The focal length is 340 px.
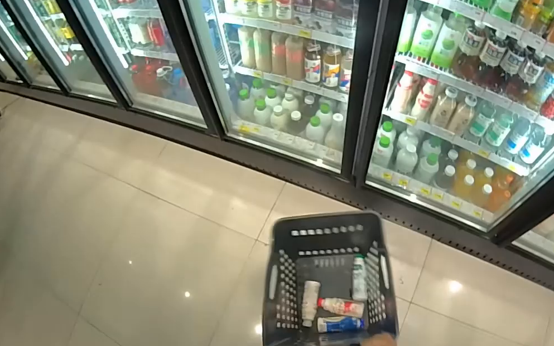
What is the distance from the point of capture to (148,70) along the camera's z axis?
5.940 ft

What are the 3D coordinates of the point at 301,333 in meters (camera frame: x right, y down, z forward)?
(0.099, 0.719, 1.418)

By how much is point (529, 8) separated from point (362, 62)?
51.6cm

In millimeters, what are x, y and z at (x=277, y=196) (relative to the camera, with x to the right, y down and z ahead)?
(2, 133, 1968)

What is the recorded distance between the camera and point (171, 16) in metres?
1.059

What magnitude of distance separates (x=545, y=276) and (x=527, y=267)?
0.517ft

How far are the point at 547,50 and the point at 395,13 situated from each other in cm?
48.1

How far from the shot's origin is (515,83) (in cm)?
94.1

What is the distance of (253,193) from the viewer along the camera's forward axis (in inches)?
77.96

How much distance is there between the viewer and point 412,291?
155.6cm

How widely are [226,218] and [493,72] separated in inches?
58.21

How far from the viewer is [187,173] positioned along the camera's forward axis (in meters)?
2.116

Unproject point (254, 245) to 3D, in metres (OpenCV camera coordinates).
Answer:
(-0.120, 0.380, 1.780)

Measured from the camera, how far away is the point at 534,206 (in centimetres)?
101.6

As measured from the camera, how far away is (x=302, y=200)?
1940mm

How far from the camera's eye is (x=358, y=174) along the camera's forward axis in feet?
4.558
